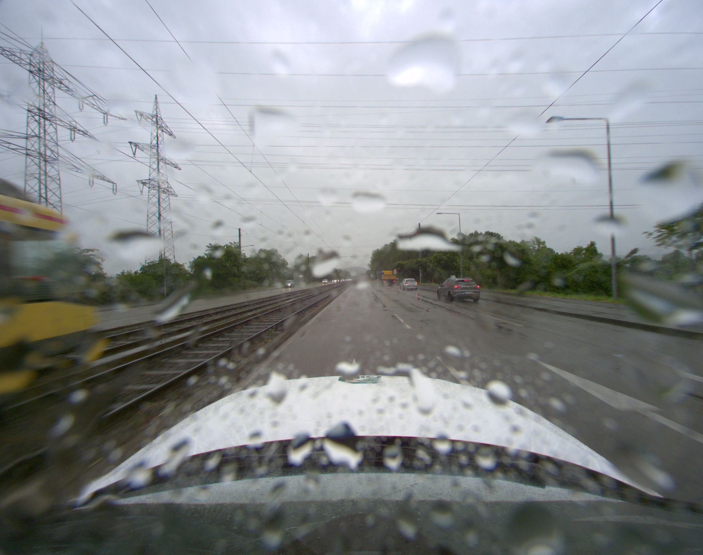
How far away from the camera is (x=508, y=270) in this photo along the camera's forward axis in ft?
81.1

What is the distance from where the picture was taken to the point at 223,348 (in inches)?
267

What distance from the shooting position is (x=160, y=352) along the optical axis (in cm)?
637

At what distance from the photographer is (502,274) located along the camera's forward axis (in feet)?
90.1

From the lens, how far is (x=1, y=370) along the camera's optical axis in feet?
12.8

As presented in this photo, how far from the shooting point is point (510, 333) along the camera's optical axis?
22.5 ft

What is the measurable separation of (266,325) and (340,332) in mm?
4029

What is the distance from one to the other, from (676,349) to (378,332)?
6157 millimetres

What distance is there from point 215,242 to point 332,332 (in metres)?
42.1

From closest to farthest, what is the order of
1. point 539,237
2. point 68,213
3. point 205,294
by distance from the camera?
1. point 68,213
2. point 205,294
3. point 539,237

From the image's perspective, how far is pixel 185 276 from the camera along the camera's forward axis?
37653mm

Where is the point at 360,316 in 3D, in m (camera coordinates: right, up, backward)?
(0.15, -1.60, -10.58)

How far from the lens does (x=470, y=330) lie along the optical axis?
7.49m

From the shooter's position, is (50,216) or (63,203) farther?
(63,203)

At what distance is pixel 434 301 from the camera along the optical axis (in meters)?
16.3

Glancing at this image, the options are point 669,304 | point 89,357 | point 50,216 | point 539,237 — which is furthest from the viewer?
point 539,237

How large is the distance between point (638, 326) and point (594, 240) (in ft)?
60.8

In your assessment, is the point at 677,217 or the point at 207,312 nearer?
the point at 677,217

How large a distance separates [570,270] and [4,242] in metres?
28.4

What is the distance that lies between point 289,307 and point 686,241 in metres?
17.6

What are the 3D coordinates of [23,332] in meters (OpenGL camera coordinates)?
(-5.32, -0.88, -4.21)

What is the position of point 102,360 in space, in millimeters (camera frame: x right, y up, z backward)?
(-5286, -1726, -5476)

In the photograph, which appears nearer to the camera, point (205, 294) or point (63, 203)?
point (63, 203)
